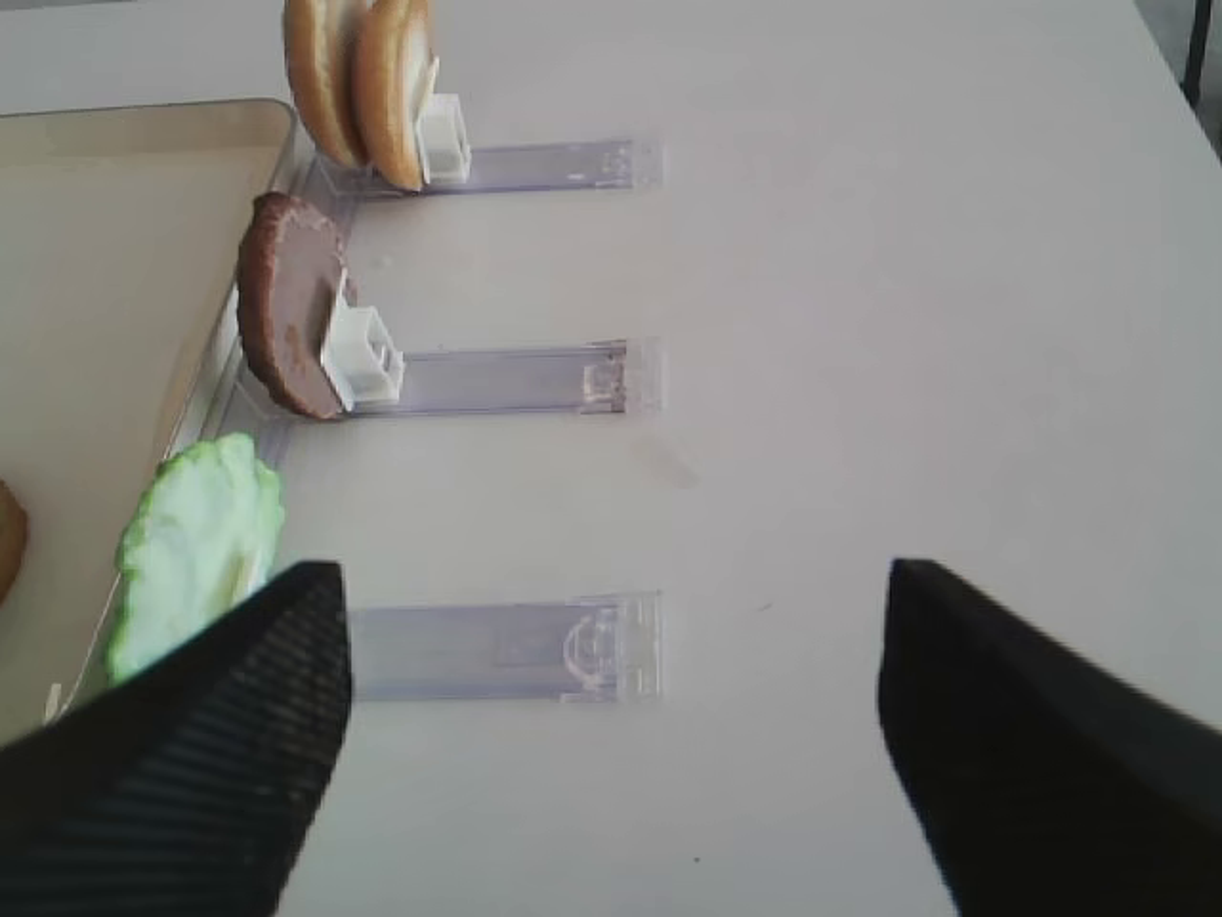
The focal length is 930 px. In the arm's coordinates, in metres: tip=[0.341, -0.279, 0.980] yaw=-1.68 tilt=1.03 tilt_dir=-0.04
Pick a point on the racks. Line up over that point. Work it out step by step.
Racks: pixel (499, 646)
Spot straight below the gripper: (679, 913)
Offset right in the image ~ -0.062 m
Offset up in the image ~ 0.088 m
Image right, in the arm's axes = (cos(yaw), sin(yaw)) = (cos(-1.68), sin(-1.68)) = (-0.109, -0.994)
Image up, in the arm's axes = (-sin(yaw), cos(yaw)) = (0.994, -0.109)
Move = offset right * image right + offset up * image up = -0.062 * (-0.109, -0.994) + 0.088 * (0.994, -0.109) = (0.094, 0.052) m
Target = tip + move = (0.341, -0.279) + (0.094, 0.052) = (0.435, -0.227) m
Length of the move = sqrt(0.094**2 + 0.052**2) = 0.107 m
Lined up before the move (within 0.02 m)? 0.107 >= 0.02, so no
